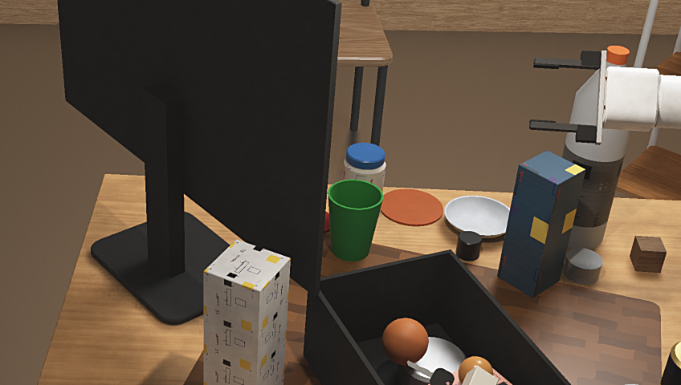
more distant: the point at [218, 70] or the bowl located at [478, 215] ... bowl located at [478, 215]
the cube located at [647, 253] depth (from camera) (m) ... 1.49
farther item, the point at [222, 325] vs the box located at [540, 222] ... box located at [540, 222]
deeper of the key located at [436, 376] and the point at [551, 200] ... point at [551, 200]
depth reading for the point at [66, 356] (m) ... 1.26
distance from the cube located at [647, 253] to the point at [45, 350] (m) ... 1.55
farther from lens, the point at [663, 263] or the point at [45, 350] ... point at [45, 350]
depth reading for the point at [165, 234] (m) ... 1.36
